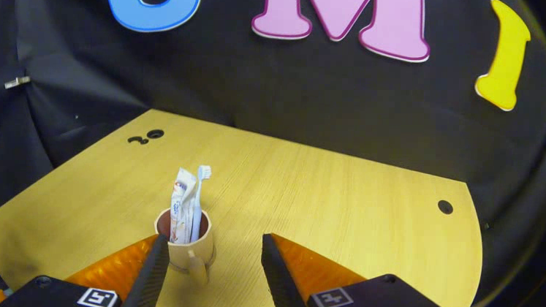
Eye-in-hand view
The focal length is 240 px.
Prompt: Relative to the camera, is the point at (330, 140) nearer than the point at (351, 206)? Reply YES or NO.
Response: NO.

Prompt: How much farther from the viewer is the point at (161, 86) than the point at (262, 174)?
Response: 86 millimetres.

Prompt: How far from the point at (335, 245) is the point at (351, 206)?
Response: 112 millimetres.

